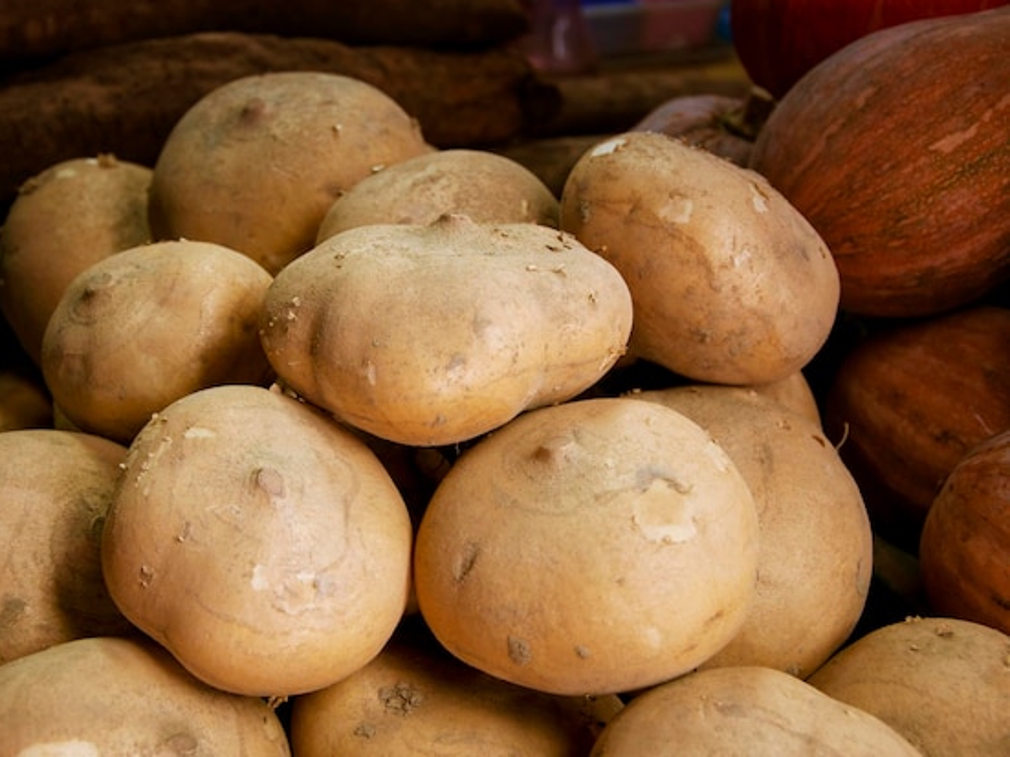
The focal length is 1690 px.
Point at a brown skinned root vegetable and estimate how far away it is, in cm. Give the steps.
Pixel: (444, 325)
Opposite edges: (264, 336), (631, 314)
Span in the image = sqrt((631 - 264)^2 + (336 - 314)^2) = 368 px
Physical span: about 12.0 cm
Distance from the camera = focal length * physical span / span in the image = 1690 * 12.0 / 368 = 55.1 cm
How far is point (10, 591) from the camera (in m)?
0.58
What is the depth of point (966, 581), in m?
0.65
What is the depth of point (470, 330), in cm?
53.9
